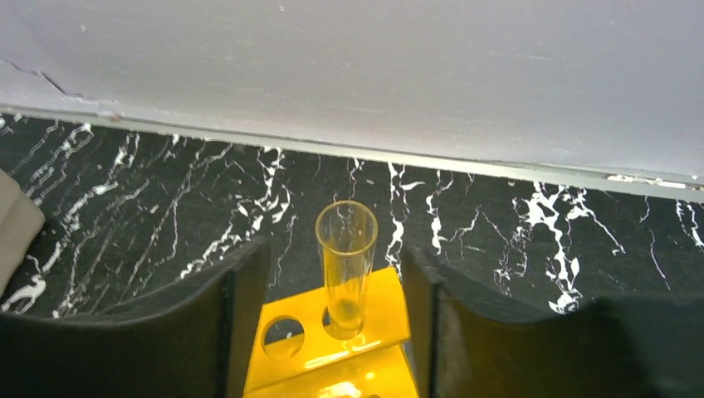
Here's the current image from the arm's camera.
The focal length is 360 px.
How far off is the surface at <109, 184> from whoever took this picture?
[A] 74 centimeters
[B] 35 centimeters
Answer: [B] 35 centimeters
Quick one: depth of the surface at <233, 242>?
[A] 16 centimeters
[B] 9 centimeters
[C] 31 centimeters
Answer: [C] 31 centimeters
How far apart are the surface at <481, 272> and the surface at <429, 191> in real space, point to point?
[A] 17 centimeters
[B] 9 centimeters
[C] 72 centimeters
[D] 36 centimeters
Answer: [B] 9 centimeters
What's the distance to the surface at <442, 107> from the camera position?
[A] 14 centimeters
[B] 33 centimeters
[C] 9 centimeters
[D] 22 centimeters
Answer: [B] 33 centimeters
